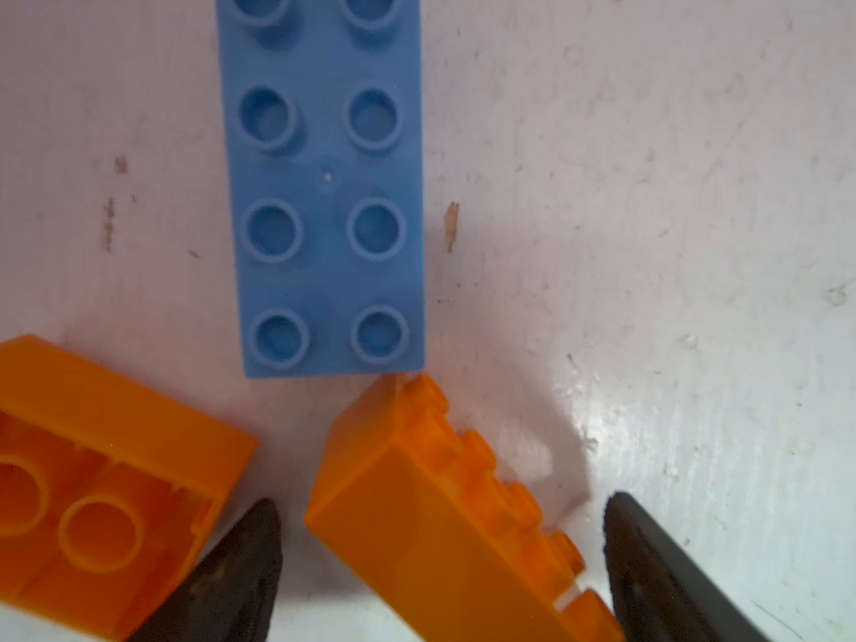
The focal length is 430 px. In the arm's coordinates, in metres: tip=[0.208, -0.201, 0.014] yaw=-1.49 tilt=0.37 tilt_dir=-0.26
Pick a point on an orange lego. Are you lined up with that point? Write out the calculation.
Orange lego: pixel (59, 481)
Going straight down, the gripper lands at: (435, 523)
Error right in the image ≈ -0.065 m
Error up in the image ≈ 0.021 m
Image right, in the arm's axes = (cos(yaw), sin(yaw)) = (cos(-1.49), sin(-1.49)) = (0.081, -0.997)
Image up, in the arm's axes = (-sin(yaw), cos(yaw)) = (0.997, 0.081)
Move = error right × image right + error up × image up = -0.065 × (0.081, -0.997) + 0.021 × (0.997, 0.081) = (0.016, 0.067) m
Goal = tip + move = (0.208, -0.201) + (0.016, 0.067) = (0.224, -0.134) m
Distance to move = √(0.016² + 0.067²) = 0.069 m
Lined up (within 0.02 m)? 0.069 ≥ 0.02, so no
